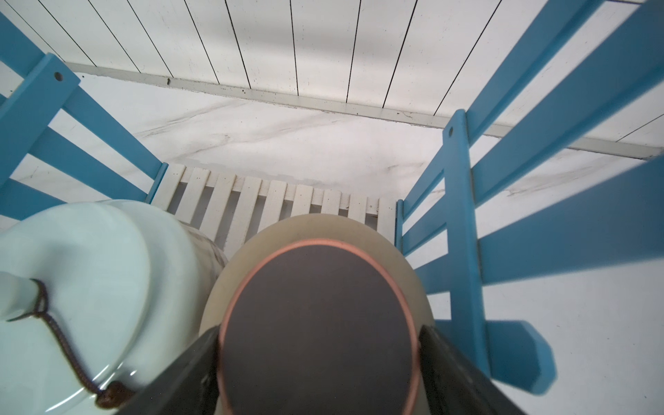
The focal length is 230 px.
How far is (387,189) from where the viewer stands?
0.29 meters

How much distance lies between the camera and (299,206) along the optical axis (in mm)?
261

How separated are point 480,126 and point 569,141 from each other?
55 millimetres

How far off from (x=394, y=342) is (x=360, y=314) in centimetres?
1.4

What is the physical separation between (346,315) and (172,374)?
0.06 meters

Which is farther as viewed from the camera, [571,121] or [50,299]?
[50,299]

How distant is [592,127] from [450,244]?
0.07 metres

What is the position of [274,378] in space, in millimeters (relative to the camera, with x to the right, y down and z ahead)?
(-16, 53, 77)

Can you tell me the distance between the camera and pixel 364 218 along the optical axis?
0.861ft

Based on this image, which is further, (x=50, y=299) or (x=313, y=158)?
(x=313, y=158)

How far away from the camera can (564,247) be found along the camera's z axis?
75mm

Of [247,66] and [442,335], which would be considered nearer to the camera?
[442,335]

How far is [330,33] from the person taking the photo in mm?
283

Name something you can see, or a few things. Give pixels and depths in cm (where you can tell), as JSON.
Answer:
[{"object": "pale-blue jar", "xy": [89, 269], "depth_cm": 11.6}, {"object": "tan-brown jar", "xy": [316, 229]}]

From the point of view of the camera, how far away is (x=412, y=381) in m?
0.08

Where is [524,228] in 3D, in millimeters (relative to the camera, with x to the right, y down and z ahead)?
(79, 7, 91)

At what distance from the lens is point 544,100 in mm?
90

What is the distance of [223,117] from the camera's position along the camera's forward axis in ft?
1.06
